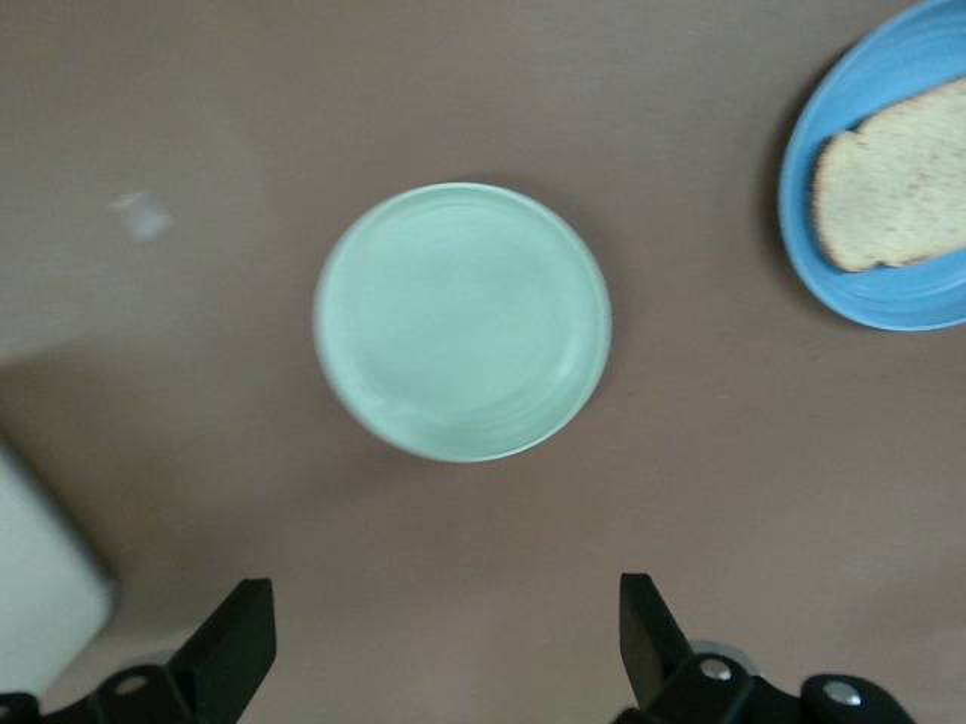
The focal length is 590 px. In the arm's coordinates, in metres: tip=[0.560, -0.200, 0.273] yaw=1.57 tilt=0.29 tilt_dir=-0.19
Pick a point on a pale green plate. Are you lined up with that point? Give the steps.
Pale green plate: pixel (464, 320)
Spot straight below the gripper: (493, 317)
Offset right in the picture ≈ -0.021 m
Offset up in the picture ≈ -0.002 m
Picture right, in the arm's axes = (cos(yaw), sin(yaw)) = (cos(1.57), sin(1.57)) = (0.001, 1.000)
Picture up, in the arm's axes = (-sin(yaw), cos(yaw)) = (-1.000, 0.001)
Move = offset right × picture right + offset up × picture up = -0.021 × (0.001, 1.000) + (-0.002) × (-1.000, 0.001) = (0.002, -0.021) m
New position = tip + move = (0.560, -0.200) + (0.002, -0.021) = (0.562, -0.221) m
Length of the move = √(0.002² + (-0.021)²) = 0.021 m
Lined up (within 0.02 m)? 0.021 ≥ 0.02, so no
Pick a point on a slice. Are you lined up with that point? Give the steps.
Slice: pixel (898, 198)
Spot straight below the gripper: (493, 317)
Offset right in the picture ≈ 0.258 m
Offset up in the picture ≈ 0.080 m
Picture right, in the arm's axes = (cos(yaw), sin(yaw)) = (cos(1.57), sin(1.57)) = (0.001, 1.000)
Picture up, in the arm's axes = (-sin(yaw), cos(yaw)) = (-1.000, 0.001)
Move = offset right × picture right + offset up × picture up = 0.258 × (0.001, 1.000) + 0.080 × (-1.000, 0.001) = (-0.080, 0.258) m
New position = tip + move = (0.560, -0.200) + (-0.080, 0.258) = (0.480, 0.058) m
Length of the move = √((-0.080)² + 0.258²) = 0.270 m
Lined up (within 0.02 m)? 0.270 ≥ 0.02, so no
